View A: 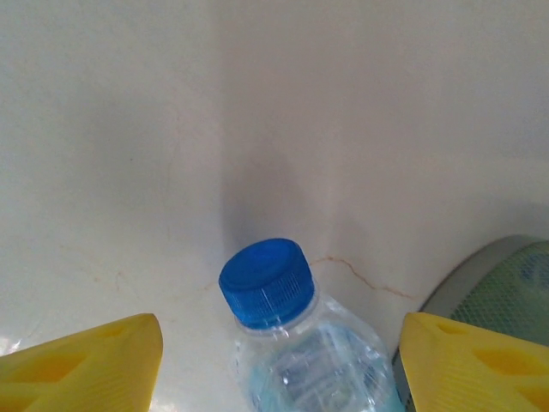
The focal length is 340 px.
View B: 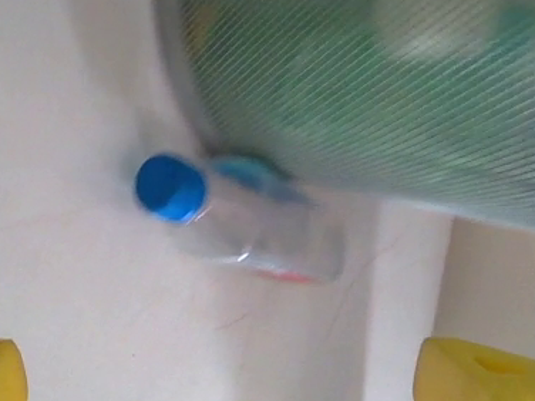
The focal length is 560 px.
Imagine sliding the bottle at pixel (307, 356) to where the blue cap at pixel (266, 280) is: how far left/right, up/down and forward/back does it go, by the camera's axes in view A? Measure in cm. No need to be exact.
1 left / 3 up / 1 back
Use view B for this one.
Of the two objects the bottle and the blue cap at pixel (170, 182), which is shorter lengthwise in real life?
blue cap
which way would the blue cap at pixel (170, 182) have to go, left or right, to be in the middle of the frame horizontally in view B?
right
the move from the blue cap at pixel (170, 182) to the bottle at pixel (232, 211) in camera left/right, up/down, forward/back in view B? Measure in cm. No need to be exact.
3 right / 2 down / 3 forward
